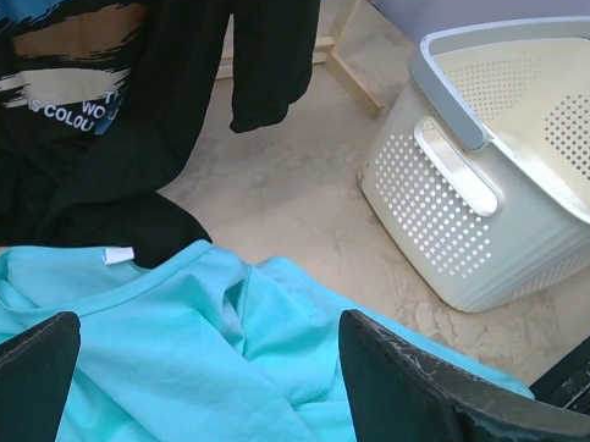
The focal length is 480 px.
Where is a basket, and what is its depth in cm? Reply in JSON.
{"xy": [490, 176], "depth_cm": 42.5}
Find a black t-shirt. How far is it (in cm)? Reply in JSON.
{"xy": [80, 50], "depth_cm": 44.3}
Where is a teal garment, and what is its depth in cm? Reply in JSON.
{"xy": [208, 413], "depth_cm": 36.3}
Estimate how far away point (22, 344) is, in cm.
11.1
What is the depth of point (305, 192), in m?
0.594
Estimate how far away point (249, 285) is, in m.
0.460
